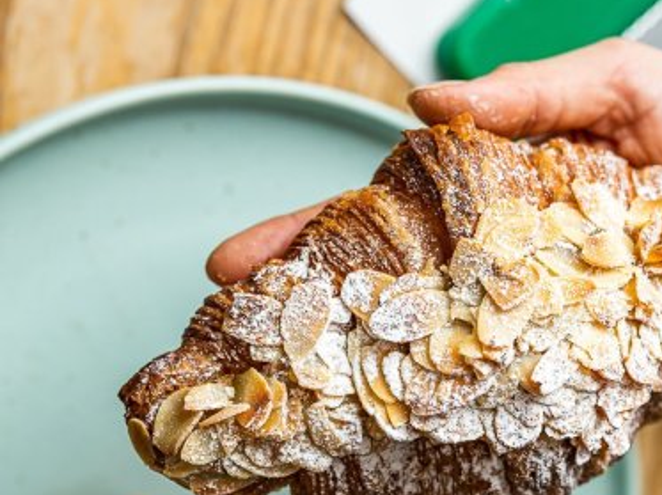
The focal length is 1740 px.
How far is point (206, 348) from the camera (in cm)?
41.1
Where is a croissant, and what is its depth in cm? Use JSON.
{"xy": [472, 329], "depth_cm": 40.8}
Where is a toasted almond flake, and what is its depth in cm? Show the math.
Location: (410, 316)
Opposite edges: (370, 330), (448, 302)
Apparent size = √((448 − 370)² + (330 − 302)²) = 83 px
Actual size ≈ 1.9 cm
Depth = focal length × actual size ÷ apparent size = 1740 × 1.9 ÷ 83 = 39.8 cm
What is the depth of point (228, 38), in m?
0.55
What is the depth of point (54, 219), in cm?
51.6
